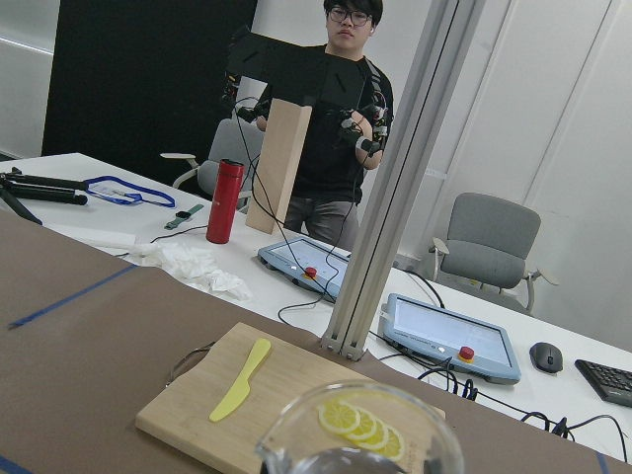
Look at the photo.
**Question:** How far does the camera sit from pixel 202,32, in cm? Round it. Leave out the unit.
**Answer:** 243

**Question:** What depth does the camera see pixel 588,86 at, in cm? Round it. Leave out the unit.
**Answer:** 218

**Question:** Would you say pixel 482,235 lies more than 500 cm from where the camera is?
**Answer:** no

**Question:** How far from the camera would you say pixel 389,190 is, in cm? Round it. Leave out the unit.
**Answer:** 62

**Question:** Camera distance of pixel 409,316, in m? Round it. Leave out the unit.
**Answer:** 1.07

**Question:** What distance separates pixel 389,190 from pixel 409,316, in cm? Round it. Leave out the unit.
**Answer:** 53

